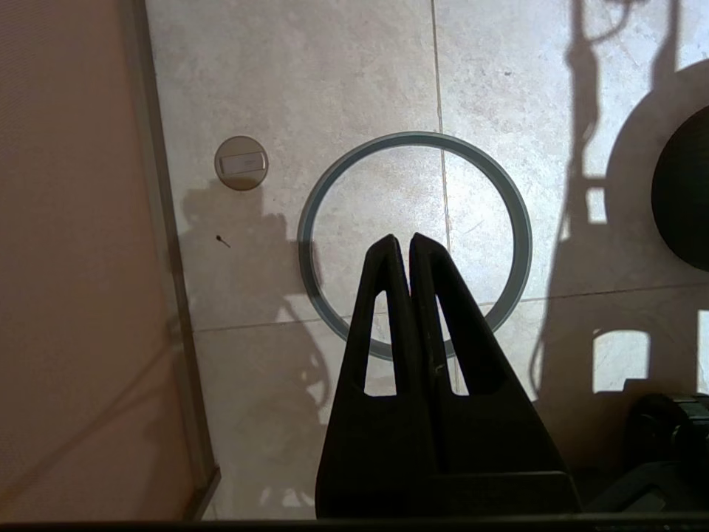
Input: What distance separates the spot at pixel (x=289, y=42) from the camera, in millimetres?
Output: 521 mm
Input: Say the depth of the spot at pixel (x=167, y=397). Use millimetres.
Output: 489 mm
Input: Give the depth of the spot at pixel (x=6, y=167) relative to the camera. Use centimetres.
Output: 29.8 cm
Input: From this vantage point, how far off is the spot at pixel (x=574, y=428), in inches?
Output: 23.0 in
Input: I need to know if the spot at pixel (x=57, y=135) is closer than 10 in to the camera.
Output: no
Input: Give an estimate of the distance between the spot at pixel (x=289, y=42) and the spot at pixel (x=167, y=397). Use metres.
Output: 0.390 m
